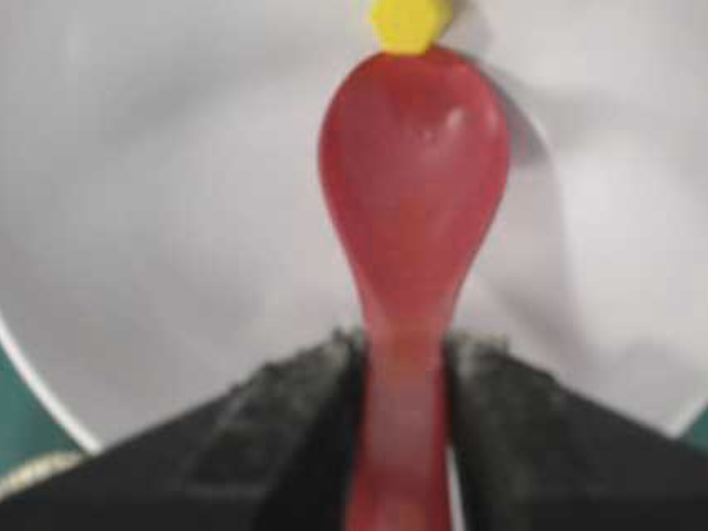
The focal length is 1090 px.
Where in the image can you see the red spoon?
(411, 174)

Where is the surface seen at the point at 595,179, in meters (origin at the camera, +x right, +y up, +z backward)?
(0.046, 0.017, -0.206)

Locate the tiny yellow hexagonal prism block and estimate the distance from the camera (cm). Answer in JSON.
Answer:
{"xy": [411, 17], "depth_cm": 20.2}

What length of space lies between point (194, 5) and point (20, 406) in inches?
4.58

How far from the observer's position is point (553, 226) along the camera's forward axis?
0.692 feet

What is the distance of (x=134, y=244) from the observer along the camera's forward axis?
8.57 inches

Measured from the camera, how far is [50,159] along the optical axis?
0.687 ft

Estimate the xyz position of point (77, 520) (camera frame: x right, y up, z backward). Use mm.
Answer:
(-21, -20, -84)

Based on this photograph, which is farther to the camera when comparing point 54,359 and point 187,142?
point 187,142

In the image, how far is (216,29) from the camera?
22.5cm

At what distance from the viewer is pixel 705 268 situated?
0.17m

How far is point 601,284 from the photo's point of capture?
199 mm

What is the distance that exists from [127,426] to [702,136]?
0.11m

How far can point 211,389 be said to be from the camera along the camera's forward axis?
211 mm

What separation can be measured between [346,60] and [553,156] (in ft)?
0.15

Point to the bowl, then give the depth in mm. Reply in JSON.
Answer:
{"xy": [142, 273], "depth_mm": 217}

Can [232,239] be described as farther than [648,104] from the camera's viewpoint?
Yes

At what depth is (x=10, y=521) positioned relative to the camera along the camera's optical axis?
0.277 feet

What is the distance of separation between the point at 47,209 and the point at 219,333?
0.04 metres
